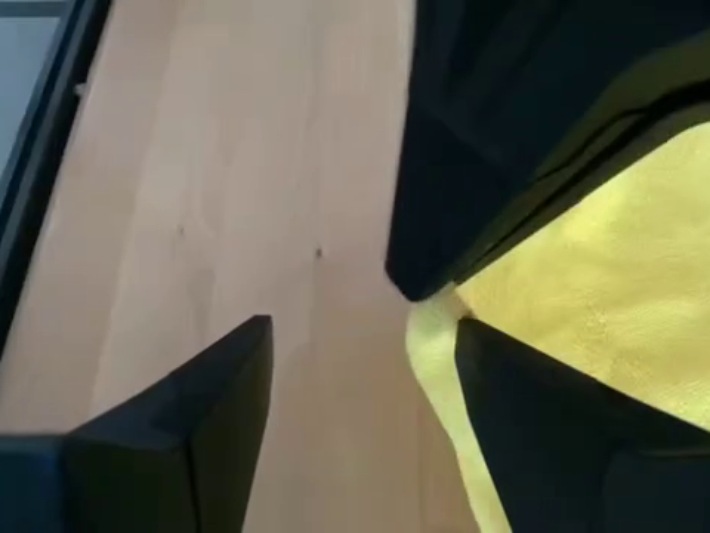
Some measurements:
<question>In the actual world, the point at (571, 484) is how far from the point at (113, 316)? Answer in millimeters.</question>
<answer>~209 millimeters.</answer>
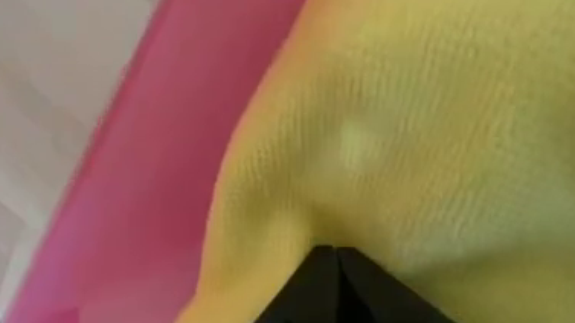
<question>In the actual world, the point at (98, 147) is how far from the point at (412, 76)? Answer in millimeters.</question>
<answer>~112 millimeters.</answer>
